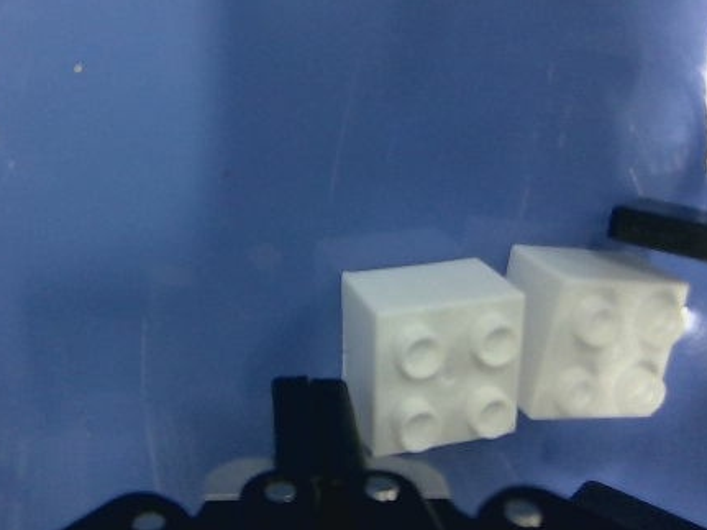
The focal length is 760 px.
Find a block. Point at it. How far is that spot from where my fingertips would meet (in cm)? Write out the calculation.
Where the fingertips would meet: pixel (307, 427), depth ≈ 16.0 cm
Block: pixel (432, 330), depth ≈ 15.1 cm
Forward = object depth − fingertip depth = 15.1 − 16.0 = -0.9 cm
Right of the fingertips ≈ 2.4 cm
Down from the fingertips ≈ -2.3 cm
Straight-line distance = √(forward² + right² + down²) = √((-0.9)² + 2.4² + (-2.3)²) = 3.4 cm
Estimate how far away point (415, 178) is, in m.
0.163
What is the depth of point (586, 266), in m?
0.166
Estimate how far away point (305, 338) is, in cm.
16.7
